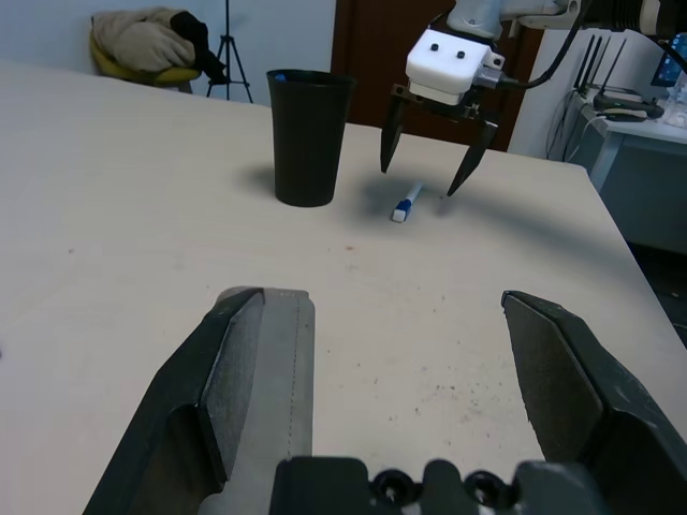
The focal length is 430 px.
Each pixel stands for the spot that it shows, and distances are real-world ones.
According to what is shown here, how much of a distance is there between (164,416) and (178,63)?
1.662 m

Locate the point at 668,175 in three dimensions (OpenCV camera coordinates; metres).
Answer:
(1.328, -0.341, 1.714)

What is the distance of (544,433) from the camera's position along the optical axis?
3.63 inches

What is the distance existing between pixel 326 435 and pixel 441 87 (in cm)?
23.0

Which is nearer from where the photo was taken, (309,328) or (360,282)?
(309,328)

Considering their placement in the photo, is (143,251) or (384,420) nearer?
(384,420)

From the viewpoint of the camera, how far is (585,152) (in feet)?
5.178

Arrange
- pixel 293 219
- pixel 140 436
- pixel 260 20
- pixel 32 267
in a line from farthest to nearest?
1. pixel 260 20
2. pixel 293 219
3. pixel 32 267
4. pixel 140 436

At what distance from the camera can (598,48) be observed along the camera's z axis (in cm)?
166.1

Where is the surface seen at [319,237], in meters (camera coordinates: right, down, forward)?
(-0.021, -0.018, 0.362)

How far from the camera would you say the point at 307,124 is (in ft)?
1.182

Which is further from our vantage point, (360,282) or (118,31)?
(118,31)

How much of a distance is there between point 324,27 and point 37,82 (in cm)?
156.9

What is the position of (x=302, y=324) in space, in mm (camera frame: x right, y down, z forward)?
(-22, 35, 225)

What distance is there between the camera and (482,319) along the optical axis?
0.937 ft

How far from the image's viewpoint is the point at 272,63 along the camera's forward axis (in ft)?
7.099

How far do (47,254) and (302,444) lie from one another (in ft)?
0.809

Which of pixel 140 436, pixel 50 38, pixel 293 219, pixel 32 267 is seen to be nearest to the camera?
pixel 140 436

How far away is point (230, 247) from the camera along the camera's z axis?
0.333m

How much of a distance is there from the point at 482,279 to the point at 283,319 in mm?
176

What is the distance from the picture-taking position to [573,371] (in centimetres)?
8.2

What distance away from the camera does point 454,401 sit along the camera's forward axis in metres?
0.222

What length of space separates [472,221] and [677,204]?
1.865 m
